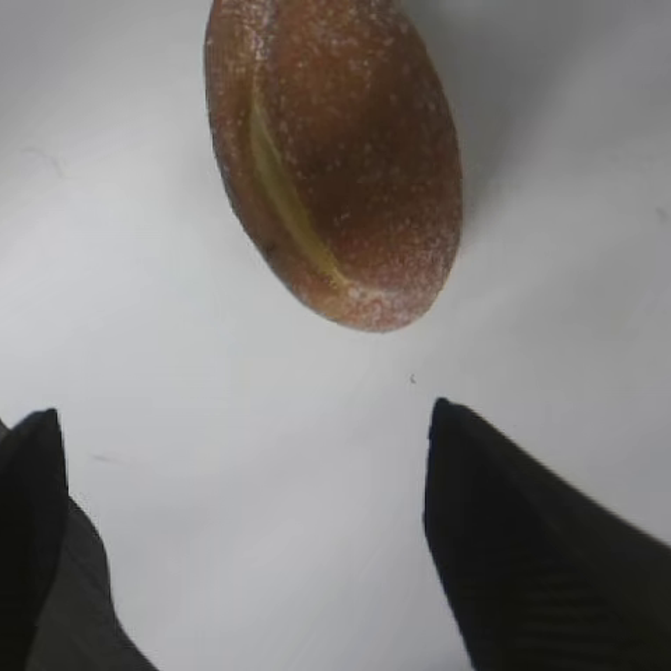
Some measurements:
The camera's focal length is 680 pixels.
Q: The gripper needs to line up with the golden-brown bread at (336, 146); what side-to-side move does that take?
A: Right 2.4 cm
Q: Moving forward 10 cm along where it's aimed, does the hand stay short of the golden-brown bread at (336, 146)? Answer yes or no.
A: No
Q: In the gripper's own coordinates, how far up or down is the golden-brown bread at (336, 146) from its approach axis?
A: Up 4.0 cm
